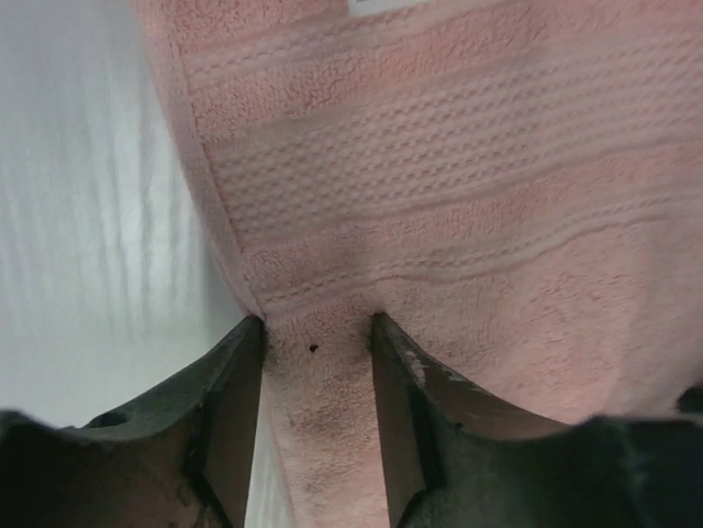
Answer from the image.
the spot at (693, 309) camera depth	17.0 centimeters
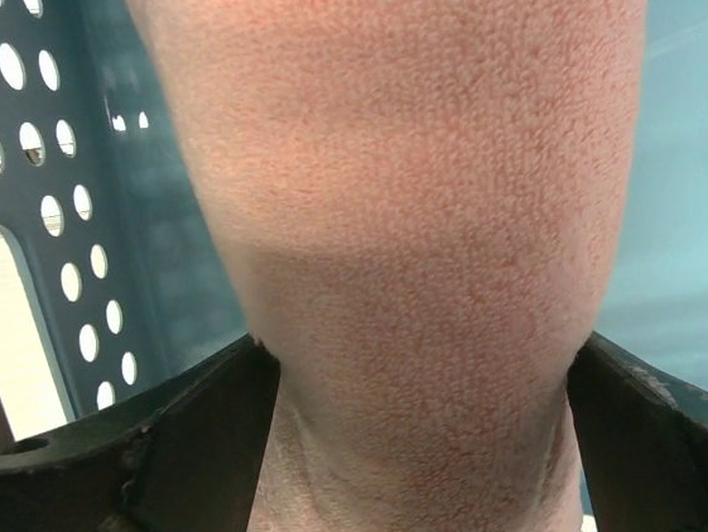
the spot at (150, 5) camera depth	9.4 centimeters
